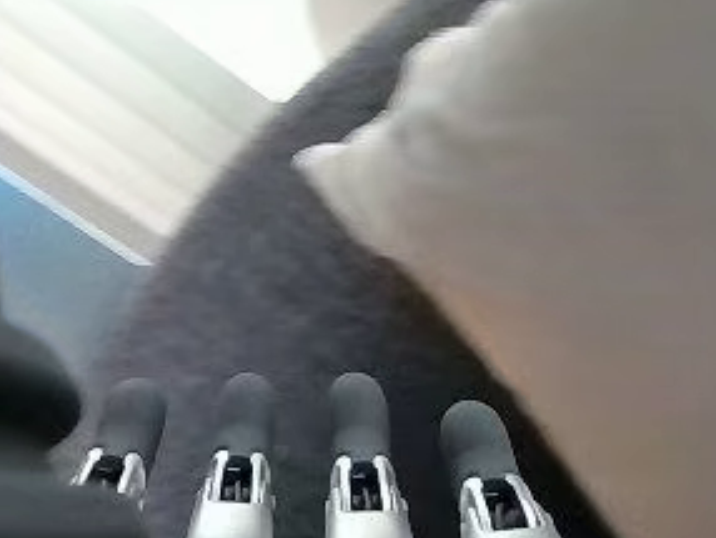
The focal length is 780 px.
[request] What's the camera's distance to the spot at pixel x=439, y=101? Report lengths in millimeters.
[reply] 316 millimeters
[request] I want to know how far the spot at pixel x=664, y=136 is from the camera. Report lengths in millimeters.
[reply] 254 millimeters
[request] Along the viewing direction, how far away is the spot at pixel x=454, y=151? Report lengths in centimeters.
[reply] 30.8 centimeters
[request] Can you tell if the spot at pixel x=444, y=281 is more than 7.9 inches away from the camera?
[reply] Yes
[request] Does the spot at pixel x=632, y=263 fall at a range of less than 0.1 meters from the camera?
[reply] No
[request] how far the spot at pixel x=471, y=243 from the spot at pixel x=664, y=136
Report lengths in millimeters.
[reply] 82 millimeters
